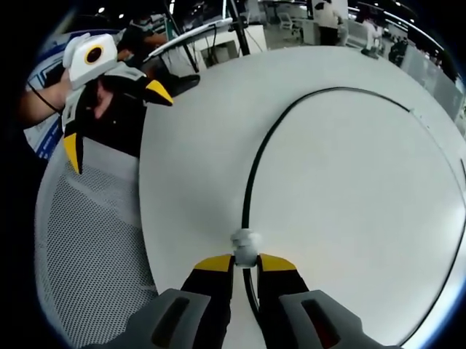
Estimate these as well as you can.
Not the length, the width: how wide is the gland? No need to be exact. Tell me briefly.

The width across the gland works out to 0.02 metres.

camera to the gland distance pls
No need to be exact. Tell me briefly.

Seen from the camera, the gland lies at a depth of 0.11 metres.

